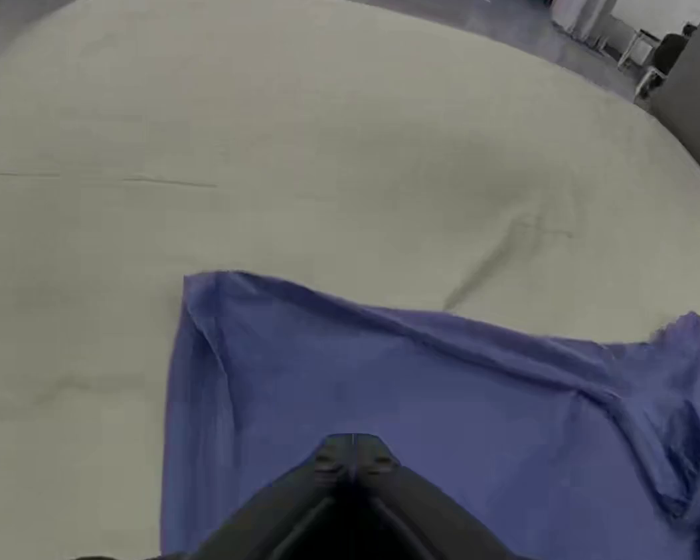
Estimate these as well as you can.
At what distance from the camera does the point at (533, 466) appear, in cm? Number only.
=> 23.7
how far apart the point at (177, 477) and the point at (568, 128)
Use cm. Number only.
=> 79.5
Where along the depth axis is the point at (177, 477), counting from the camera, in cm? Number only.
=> 19.3
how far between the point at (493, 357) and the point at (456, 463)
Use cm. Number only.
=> 9.2
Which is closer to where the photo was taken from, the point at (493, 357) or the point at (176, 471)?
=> point at (176, 471)
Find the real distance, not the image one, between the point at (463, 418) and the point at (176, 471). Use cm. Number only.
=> 19.5
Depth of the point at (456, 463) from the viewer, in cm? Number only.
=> 23.2
